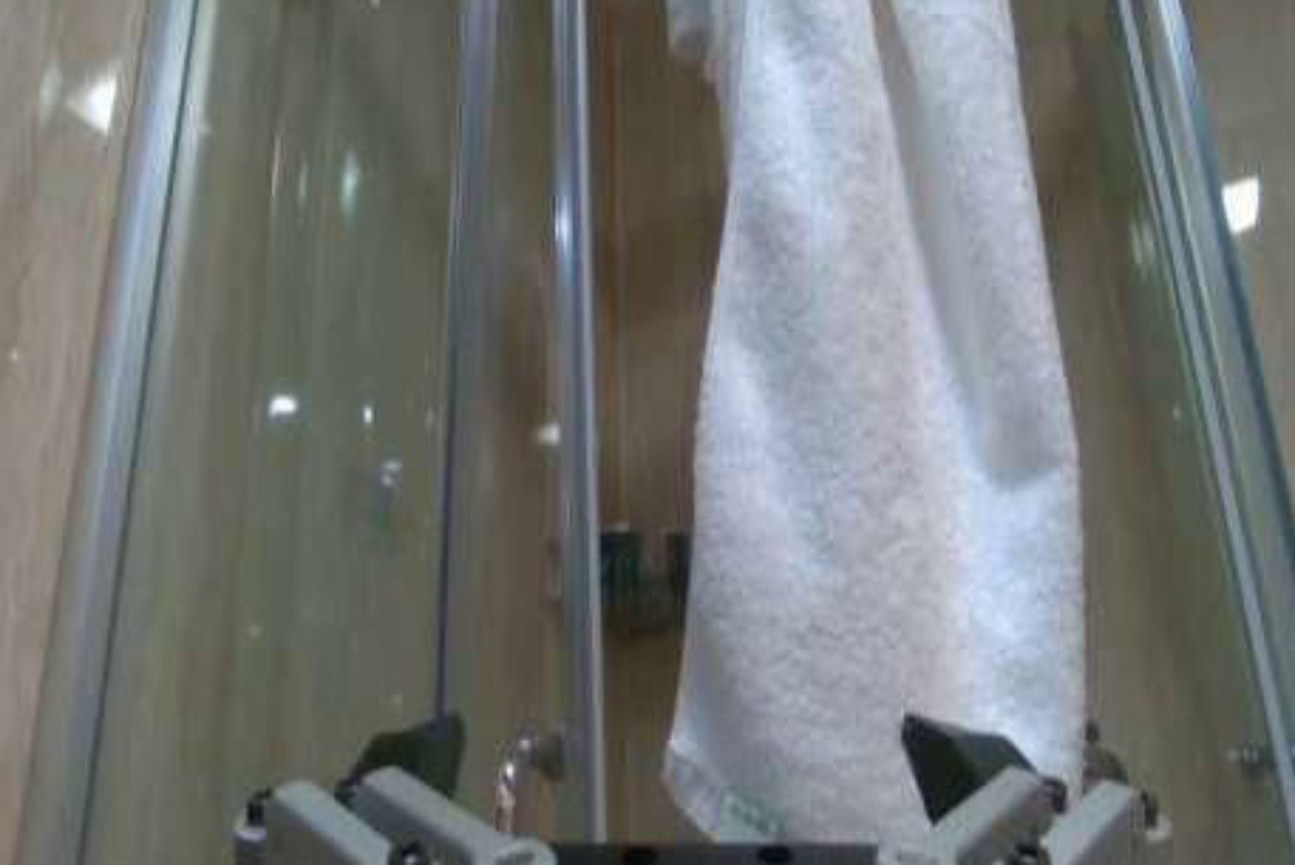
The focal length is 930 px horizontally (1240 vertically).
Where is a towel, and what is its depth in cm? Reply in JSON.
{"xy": [891, 528], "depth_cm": 40.9}
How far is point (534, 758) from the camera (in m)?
0.519
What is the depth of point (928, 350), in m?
0.467
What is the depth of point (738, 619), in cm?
40.8
